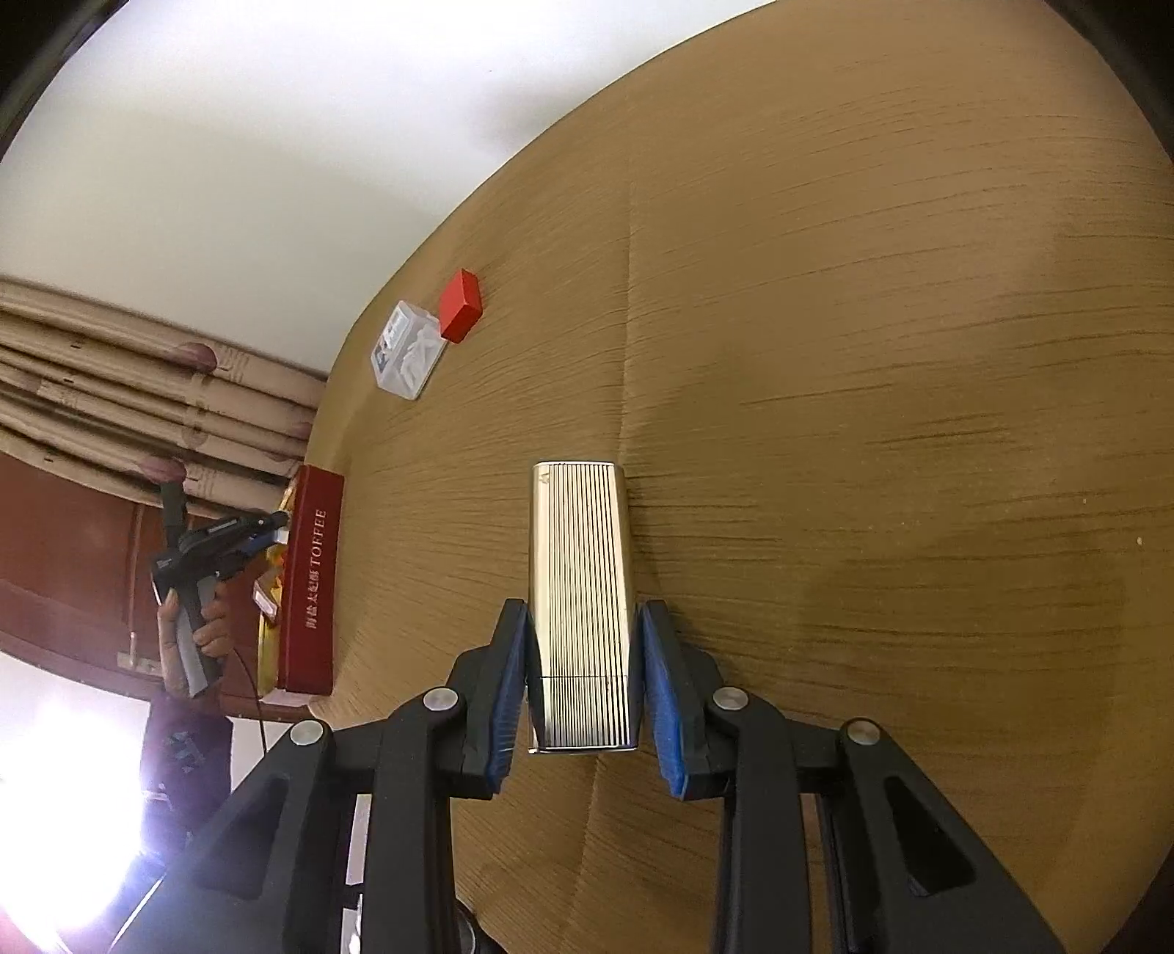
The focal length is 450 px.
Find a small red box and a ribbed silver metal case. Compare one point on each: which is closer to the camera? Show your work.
Small red box: at (461, 316), depth ≈ 28.2 cm
Ribbed silver metal case: at (580, 595), depth ≈ 11.8 cm
Comparison: 11.8 < 28.2
Answer: ribbed silver metal case
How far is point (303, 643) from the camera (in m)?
0.337
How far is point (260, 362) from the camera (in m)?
0.837
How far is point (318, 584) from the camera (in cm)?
37.5
